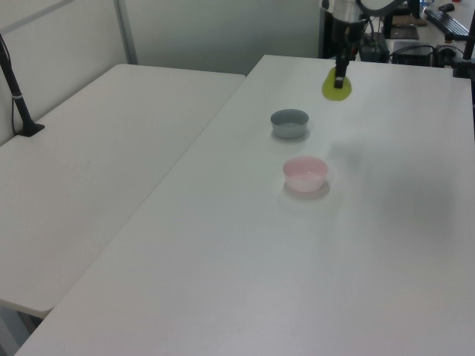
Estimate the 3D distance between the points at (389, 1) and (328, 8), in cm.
22.2
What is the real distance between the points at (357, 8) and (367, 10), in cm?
10.7
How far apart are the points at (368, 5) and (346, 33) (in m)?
0.16
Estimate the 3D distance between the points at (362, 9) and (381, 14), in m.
0.04
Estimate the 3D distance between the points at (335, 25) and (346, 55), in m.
0.08
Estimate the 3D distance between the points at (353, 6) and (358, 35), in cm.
8.1
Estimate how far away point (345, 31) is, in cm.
109.6
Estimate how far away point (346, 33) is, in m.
1.10
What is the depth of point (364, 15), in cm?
106.7
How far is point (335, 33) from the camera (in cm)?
111.5
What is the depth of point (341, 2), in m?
1.06
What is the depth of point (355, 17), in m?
1.06
